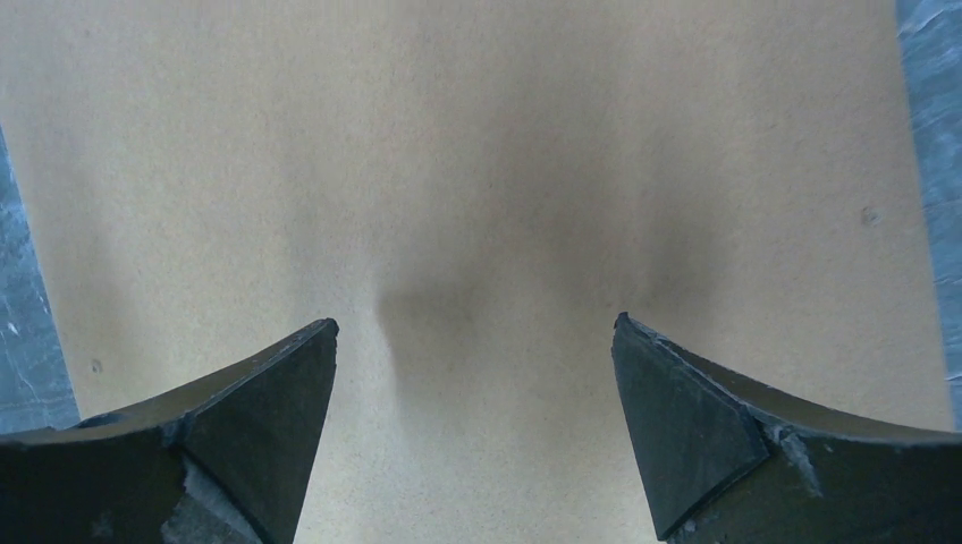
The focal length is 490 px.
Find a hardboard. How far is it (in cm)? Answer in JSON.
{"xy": [465, 175], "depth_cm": 16.6}
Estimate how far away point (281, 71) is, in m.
0.17
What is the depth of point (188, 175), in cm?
18.3
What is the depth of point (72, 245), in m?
0.20
